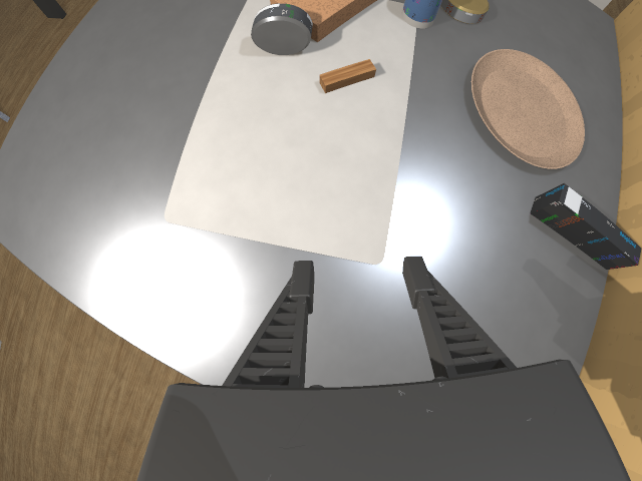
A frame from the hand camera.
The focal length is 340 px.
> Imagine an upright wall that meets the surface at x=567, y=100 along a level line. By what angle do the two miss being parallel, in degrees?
49 deg
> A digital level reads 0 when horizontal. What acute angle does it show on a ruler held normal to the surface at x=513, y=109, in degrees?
90 deg
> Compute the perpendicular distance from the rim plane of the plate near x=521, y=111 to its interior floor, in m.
0.021 m
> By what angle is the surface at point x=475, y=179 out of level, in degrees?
0 deg
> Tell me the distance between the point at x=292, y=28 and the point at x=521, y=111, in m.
0.366 m
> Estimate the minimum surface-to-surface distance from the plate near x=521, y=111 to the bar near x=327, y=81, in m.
0.142 m
